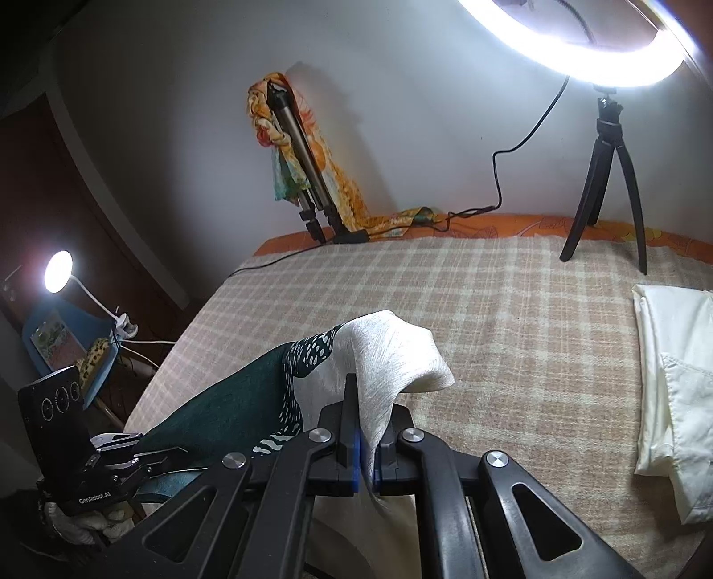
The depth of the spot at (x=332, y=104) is 35.7 cm.
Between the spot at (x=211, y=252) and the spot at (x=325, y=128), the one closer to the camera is the spot at (x=325, y=128).
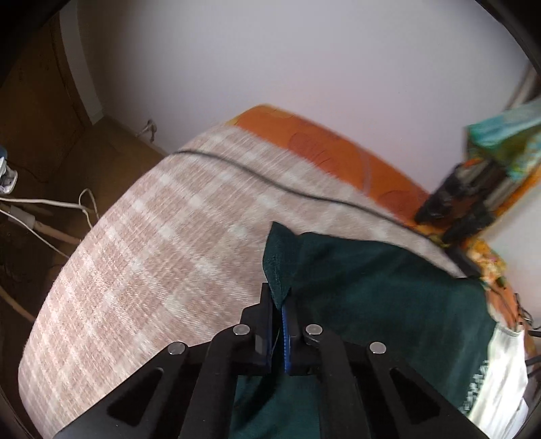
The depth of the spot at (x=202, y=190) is 17.9 cm.
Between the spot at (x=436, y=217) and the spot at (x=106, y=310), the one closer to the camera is the spot at (x=106, y=310).
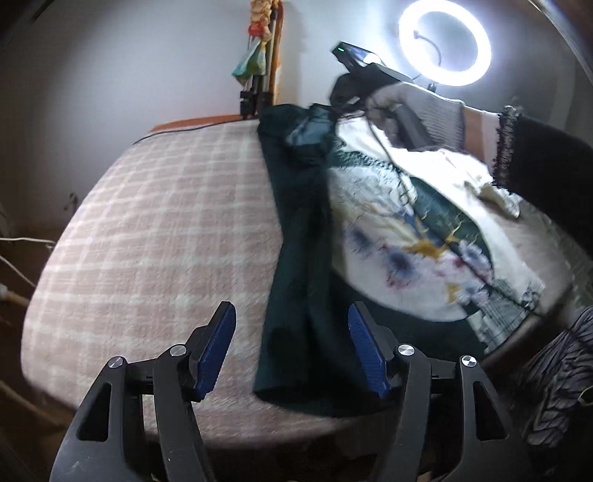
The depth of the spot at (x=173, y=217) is 23.0 cm.
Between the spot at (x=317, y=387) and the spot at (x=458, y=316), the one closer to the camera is the spot at (x=317, y=387).
